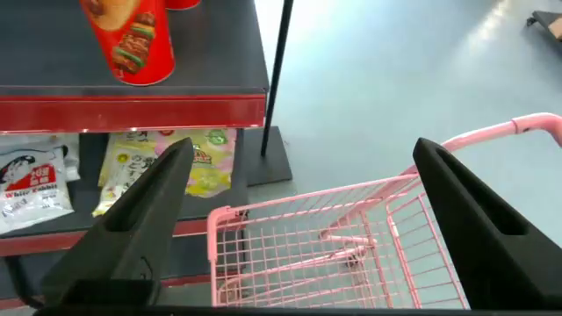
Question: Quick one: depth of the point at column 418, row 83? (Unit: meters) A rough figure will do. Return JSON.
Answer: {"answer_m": 1.86}

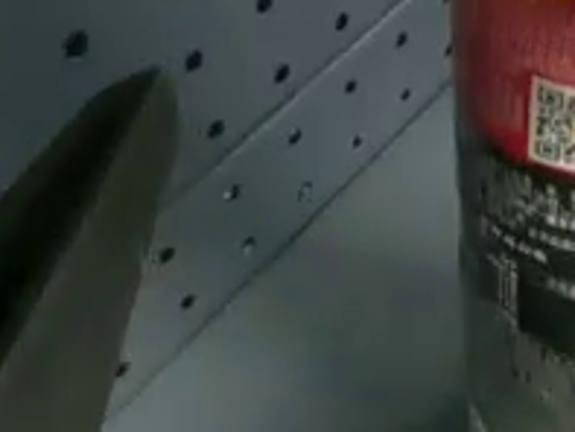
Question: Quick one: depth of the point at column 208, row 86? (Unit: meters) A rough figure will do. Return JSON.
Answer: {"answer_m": 0.25}

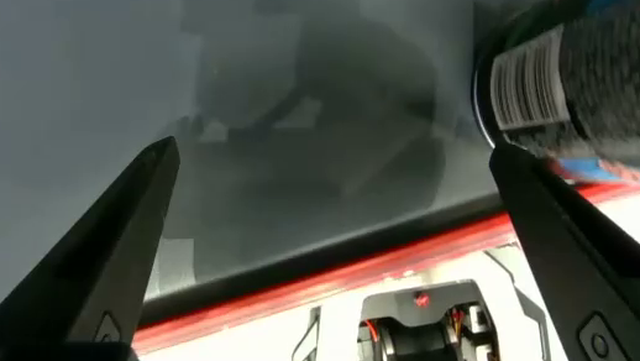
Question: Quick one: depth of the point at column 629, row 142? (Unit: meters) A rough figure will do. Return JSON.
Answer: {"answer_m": 0.10}

